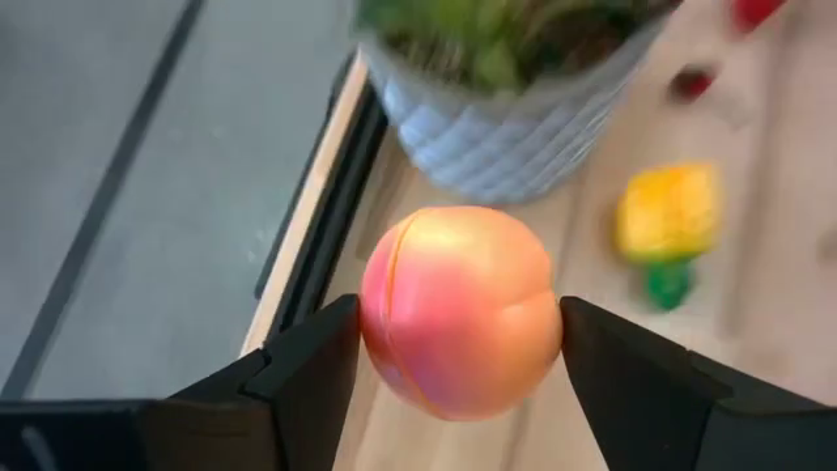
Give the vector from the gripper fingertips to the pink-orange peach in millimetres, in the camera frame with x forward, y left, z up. (-18, 2, 2)
